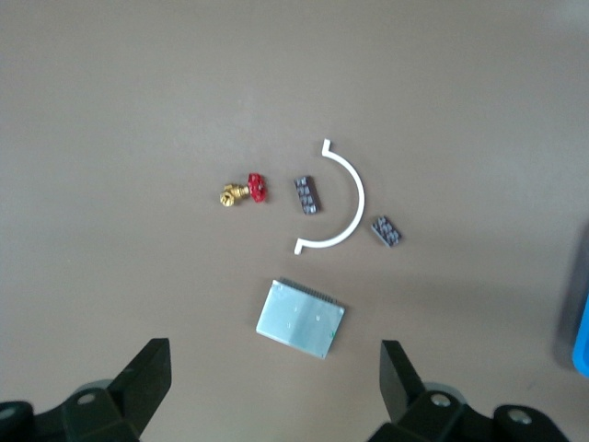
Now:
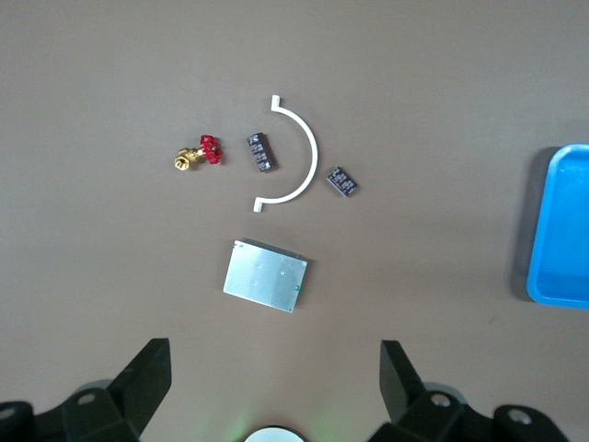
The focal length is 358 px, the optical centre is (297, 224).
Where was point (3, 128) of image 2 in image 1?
[55, 149]
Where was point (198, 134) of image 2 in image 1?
[245, 171]
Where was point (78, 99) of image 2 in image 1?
[130, 127]
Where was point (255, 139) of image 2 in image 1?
[303, 182]
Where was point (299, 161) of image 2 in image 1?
[345, 207]
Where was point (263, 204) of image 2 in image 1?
[304, 247]
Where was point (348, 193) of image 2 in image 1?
[392, 244]
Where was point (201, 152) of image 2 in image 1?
[247, 189]
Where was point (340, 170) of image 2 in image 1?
[386, 220]
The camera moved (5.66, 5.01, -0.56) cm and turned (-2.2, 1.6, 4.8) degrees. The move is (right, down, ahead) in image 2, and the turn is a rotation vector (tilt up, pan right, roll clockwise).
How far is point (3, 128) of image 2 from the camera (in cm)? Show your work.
Same point in image 1: (55, 149)
Lens distortion: small
Without the rotation = (55, 149) rotated by (2.2, -1.6, -4.8) degrees = (32, 154)
Shift in x = 32 - 3 = 29 px
Pixels from centre = 32 - 297 = -265 px
Depth = (focal length * move right - pixels from centre * move ahead) / shift = (358 * 5.66 - (-265) * (-0.56)) / 29 = (2026.28 - 148.4) / 29 = 1877.88 / 29 = 64.8 cm
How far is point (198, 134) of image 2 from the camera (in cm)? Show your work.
Same point in image 1: (245, 171)
Lens distortion: small
Without the rotation = (245, 171) rotated by (2.2, -1.6, -4.8) degrees = (230, 162)
Shift in x = 230 - 198 = 32 px
Pixels from centre = 230 - 297 = -67 px
Depth = (focal length * move right - pixels from centre * move ahead) / shift = (358 * 5.66 - (-67) * (-0.56)) / 32 = (2026.28 - 37.52) / 32 = 1988.76 / 32 = 62.1 cm
